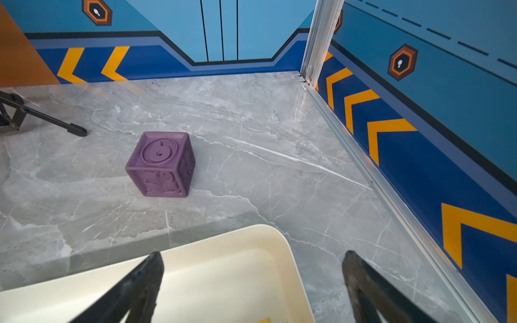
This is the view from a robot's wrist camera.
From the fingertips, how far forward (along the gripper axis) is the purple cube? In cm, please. 11.0
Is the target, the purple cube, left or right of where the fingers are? left
